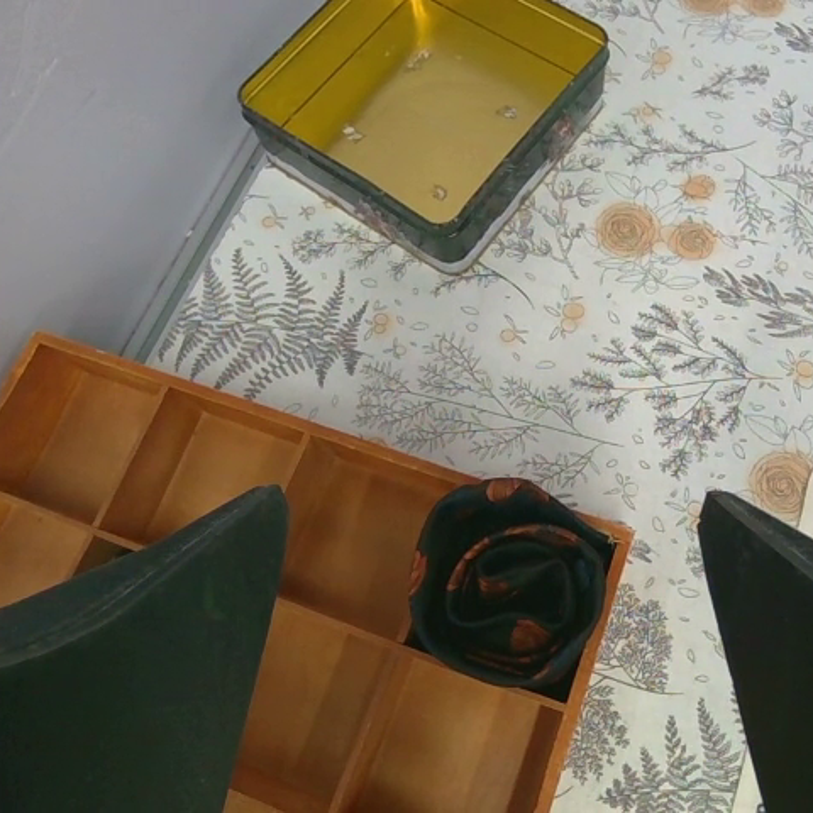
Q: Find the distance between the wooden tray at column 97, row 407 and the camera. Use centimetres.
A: 42.8 cm.
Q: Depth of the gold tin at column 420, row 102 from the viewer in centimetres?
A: 49.5 cm.
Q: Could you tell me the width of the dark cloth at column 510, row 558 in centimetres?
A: 8.6 cm.
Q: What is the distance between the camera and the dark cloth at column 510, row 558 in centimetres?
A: 34.1 cm.
